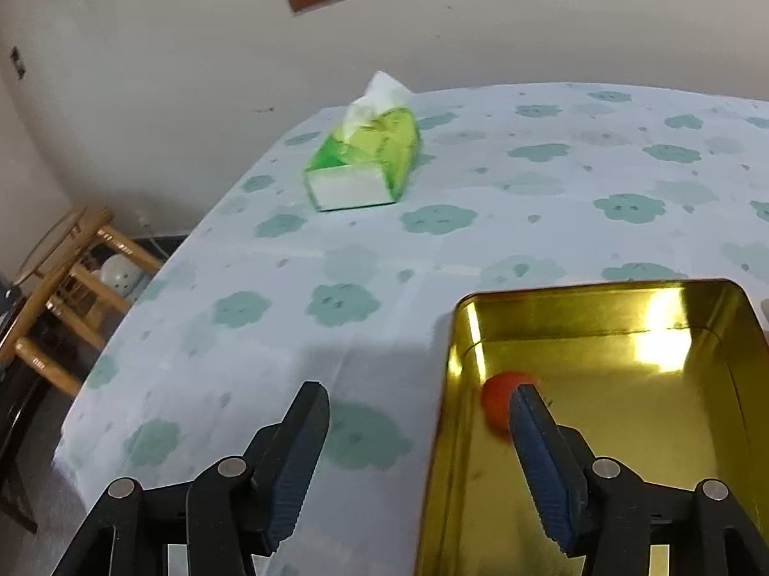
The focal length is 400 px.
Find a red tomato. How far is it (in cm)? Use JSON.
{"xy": [498, 390], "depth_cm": 19.7}
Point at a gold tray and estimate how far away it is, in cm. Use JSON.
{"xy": [662, 373], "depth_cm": 20.1}
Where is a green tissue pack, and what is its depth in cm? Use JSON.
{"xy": [363, 164], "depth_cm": 36.8}
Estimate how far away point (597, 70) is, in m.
0.656
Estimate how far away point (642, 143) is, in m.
0.376
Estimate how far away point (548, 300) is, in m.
0.209
